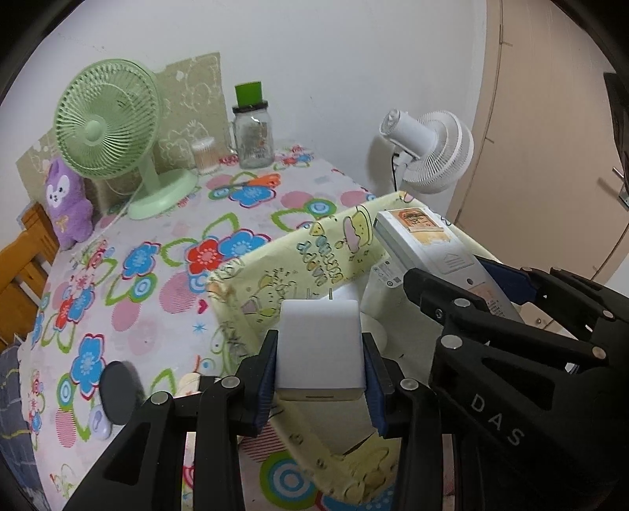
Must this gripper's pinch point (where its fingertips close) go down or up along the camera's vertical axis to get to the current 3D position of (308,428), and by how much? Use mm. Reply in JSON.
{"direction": "down", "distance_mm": 40}

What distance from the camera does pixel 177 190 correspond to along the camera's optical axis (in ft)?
1.297

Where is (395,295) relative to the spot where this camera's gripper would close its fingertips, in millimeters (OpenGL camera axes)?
(67, 17, -67)

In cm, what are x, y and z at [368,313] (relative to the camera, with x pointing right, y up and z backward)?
(4.8, -3.6, -22.0)

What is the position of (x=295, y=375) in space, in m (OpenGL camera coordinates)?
(-0.009, -0.042, -0.094)

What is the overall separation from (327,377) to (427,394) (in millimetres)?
42

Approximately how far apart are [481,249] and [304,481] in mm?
237

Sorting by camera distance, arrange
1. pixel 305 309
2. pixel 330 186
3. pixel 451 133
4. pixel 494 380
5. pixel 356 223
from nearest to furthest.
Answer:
pixel 494 380
pixel 305 309
pixel 356 223
pixel 330 186
pixel 451 133

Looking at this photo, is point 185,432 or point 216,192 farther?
point 216,192

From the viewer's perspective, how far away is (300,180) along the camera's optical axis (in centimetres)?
42.1

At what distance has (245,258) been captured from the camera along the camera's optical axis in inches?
6.20

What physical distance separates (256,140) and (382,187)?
0.605 m

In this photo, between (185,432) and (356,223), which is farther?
(356,223)

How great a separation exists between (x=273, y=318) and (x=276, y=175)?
327mm

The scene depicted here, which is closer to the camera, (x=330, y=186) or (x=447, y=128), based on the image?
(x=330, y=186)

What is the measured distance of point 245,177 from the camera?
0.439 metres

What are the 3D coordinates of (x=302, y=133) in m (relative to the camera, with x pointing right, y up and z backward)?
(-0.041, 0.391, -0.589)

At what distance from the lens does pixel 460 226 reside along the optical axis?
114.0 centimetres

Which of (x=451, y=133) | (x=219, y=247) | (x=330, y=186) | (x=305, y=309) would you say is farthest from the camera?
(x=451, y=133)

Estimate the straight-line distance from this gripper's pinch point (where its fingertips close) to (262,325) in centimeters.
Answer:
9.0

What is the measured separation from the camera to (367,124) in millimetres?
649

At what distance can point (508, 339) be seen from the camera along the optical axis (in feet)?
0.198

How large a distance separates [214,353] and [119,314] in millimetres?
162

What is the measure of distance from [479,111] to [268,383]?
48.74 inches

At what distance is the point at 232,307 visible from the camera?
15.2 cm

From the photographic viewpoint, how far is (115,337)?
0.705 ft

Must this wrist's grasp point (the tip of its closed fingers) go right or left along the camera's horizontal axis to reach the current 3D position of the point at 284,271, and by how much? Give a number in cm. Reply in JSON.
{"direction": "left", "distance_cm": 2.4}
